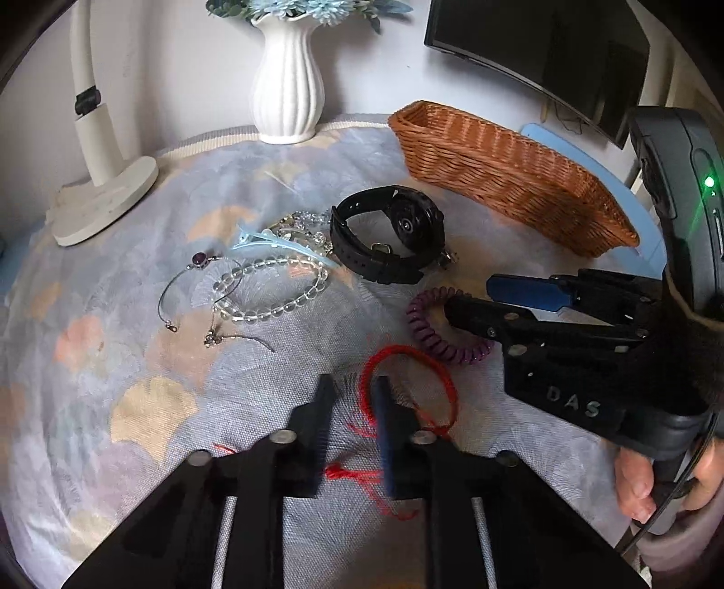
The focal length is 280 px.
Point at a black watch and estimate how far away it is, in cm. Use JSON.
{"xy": [385, 263], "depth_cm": 15.4}
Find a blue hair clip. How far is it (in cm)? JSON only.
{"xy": [272, 240], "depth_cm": 18.0}
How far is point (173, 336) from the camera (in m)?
0.134
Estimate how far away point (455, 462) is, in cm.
6.6
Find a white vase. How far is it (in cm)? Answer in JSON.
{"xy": [288, 91], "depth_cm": 23.2}
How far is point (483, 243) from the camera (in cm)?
21.2
